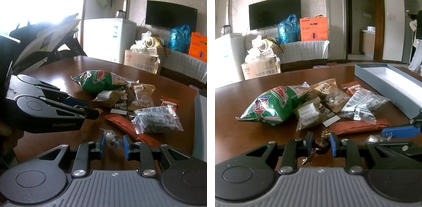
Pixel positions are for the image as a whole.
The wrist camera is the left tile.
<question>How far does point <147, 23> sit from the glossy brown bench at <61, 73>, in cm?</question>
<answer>Approximately 203.9 cm</answer>
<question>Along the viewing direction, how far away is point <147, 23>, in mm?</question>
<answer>Approximately 1691 mm</answer>
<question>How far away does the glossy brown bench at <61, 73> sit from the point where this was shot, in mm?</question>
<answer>Approximately 474 mm</answer>
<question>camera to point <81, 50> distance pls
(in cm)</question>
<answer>Approximately 127.5 cm</answer>
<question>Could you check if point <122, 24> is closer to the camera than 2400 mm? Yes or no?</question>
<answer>Yes</answer>
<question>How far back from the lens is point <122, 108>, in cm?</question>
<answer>Approximately 25.8 cm</answer>
